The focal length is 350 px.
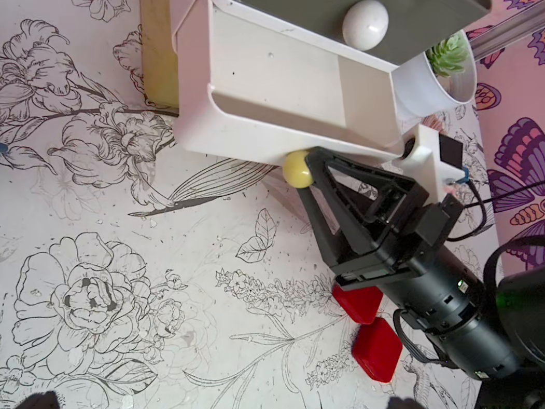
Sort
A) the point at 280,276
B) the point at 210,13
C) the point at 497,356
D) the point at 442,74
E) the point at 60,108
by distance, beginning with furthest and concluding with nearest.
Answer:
the point at 442,74 > the point at 280,276 > the point at 60,108 > the point at 497,356 > the point at 210,13

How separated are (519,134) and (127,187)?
0.797 m

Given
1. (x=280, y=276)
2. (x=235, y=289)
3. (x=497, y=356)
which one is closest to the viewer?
(x=497, y=356)

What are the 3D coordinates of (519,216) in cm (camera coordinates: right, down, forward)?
(48.1, 2.4, 77.2)

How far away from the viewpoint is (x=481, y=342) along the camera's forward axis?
25.9cm

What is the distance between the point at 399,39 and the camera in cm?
29.0

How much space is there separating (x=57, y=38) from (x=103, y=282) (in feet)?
0.683

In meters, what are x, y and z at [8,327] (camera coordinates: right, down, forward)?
(-0.196, 0.085, 0.230)

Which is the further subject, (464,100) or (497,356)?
(464,100)

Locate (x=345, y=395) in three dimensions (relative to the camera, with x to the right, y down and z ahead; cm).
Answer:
(8.1, 21.0, 41.6)

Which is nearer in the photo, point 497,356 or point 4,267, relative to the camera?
point 4,267

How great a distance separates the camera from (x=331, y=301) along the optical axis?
43.4cm

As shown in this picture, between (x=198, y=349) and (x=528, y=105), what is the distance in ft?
2.628

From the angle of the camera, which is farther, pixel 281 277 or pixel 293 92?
pixel 281 277

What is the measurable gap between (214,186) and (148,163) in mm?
72

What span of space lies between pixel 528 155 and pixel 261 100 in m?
0.691

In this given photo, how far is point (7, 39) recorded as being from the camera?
0.268 metres

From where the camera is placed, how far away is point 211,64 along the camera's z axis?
0.215 metres

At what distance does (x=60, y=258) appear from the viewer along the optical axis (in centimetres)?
26.0

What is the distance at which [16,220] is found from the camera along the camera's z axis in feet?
0.808

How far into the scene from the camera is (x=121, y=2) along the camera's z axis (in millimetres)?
340

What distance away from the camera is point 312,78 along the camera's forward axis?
347 mm

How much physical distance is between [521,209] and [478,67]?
1.015 feet
